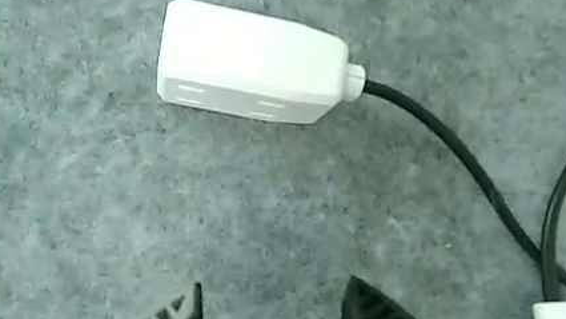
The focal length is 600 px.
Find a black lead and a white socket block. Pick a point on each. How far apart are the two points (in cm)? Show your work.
Black lead: pixel (465, 162), depth ≈ 18.5 cm
White socket block: pixel (252, 83), depth ≈ 15.6 cm
Gap across the image ≈ 6.8 cm
Depth gap = 18.5 - 15.6 = 2.9 cm
Distance = sqrt(gap across the image^2 + depth gap^2) = sqrt(6.8^2 + 2.9^2) = 7.4 cm
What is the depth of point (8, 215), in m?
0.171
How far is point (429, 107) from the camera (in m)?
0.191
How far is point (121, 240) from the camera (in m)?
0.173
